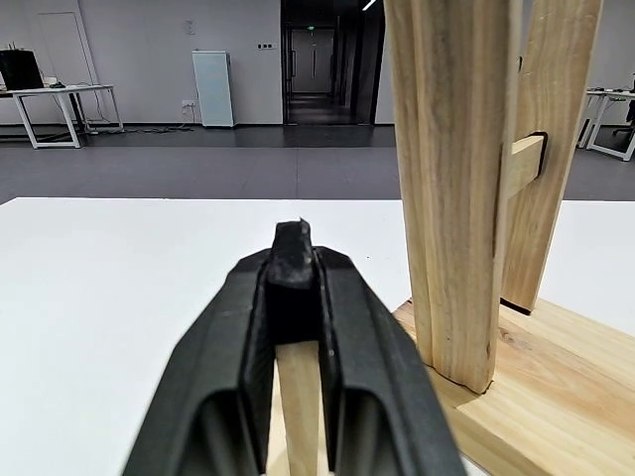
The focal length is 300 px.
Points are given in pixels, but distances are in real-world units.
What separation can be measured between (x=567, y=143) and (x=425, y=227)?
108mm

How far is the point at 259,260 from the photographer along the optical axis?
0.085m

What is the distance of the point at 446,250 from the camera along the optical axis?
100mm

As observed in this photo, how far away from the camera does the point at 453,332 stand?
115 millimetres

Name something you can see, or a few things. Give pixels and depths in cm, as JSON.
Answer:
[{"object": "thin crossbar", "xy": [298, 398], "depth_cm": 8.6}]

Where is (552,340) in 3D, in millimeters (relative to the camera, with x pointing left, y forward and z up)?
(-130, 163, -50)

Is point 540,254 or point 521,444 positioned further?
point 540,254

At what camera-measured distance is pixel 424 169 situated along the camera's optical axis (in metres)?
0.090

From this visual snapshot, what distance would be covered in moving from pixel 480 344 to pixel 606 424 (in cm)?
7.4

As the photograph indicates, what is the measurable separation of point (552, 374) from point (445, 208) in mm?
116

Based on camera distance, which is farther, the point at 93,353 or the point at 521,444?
the point at 93,353

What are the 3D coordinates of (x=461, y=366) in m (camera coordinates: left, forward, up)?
(-0.060, 0.121, -0.048)

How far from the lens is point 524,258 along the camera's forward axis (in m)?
0.170

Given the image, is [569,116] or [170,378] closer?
[170,378]

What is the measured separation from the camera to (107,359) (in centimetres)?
19.1

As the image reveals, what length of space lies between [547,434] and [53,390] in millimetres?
249

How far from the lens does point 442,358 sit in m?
0.124

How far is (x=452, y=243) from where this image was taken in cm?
9.8
